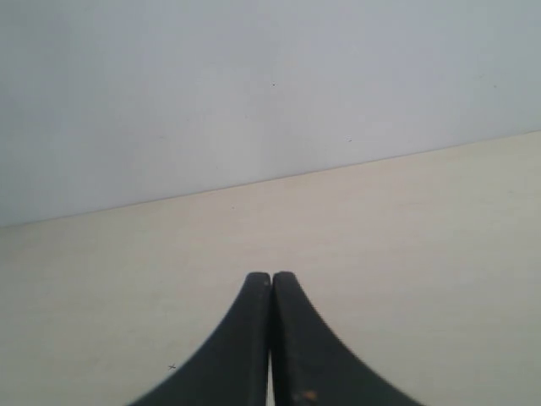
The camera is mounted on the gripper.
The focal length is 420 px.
What's the z-distance of the table @ <423, 237> from the camera? In centimeters, please. No need to be exact. Tell me briefly.
Answer:
43 centimeters.
Report the depth value at point <416, 275>. In centimeters, please. No need to be exact. Tell me briefly.
Answer:
Roughly 39 centimeters from the viewpoint.
From the camera, how far is point <197, 75>? In centimeters, please. No need to be exact. Answer in a sentence.
Answer:
The depth is 56 centimeters.
Which has more distance from the camera: point <240, 299> or point <179, 307>? Tell me briefly.
Answer:
Point <179, 307>, by depth.
the depth at point <105, 38>? In centimeters, please. No need to be exact. Tell me briefly.
Answer:
About 56 centimeters.
